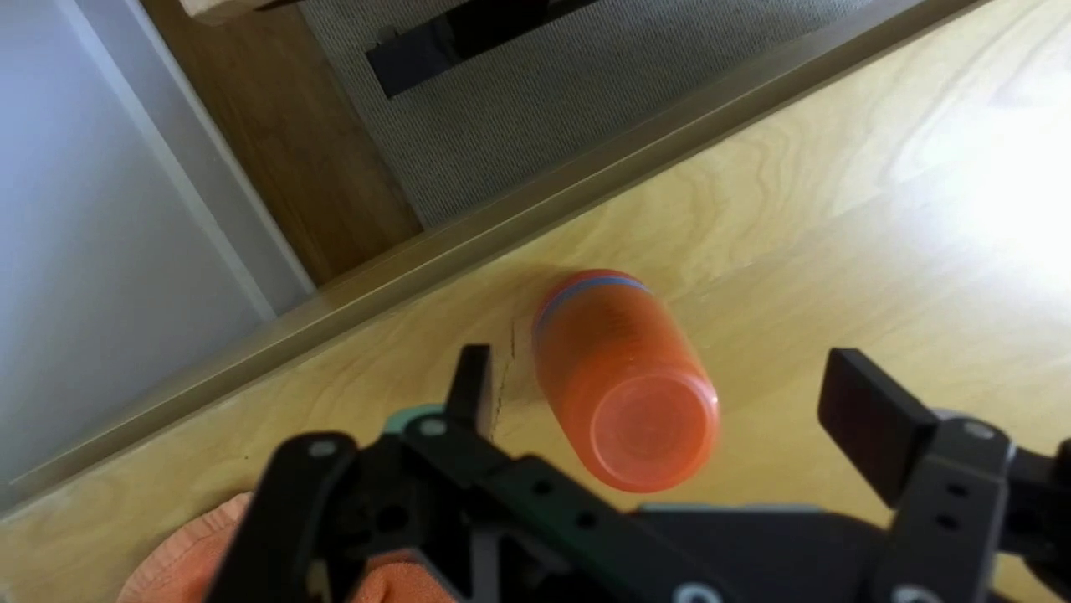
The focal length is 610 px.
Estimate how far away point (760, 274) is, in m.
0.340
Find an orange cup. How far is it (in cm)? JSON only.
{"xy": [628, 394], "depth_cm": 22.8}
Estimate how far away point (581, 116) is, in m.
1.069
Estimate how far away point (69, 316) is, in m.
0.583
